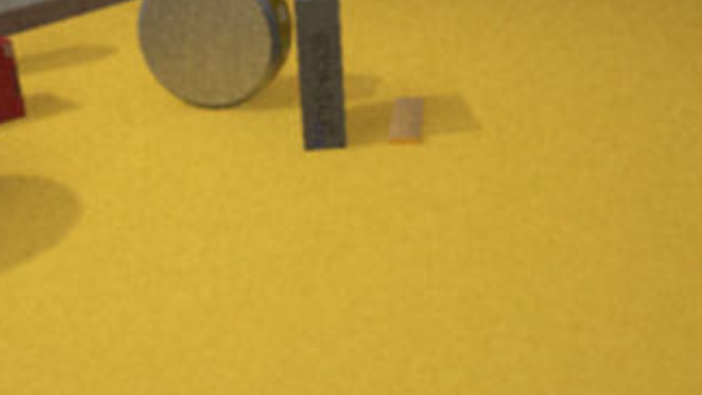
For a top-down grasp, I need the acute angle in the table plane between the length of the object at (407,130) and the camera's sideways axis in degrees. 83°
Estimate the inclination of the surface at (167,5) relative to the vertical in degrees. 0°
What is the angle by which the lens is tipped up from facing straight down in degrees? 65°
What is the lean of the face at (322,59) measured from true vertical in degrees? 0°
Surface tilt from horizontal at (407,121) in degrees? 0°
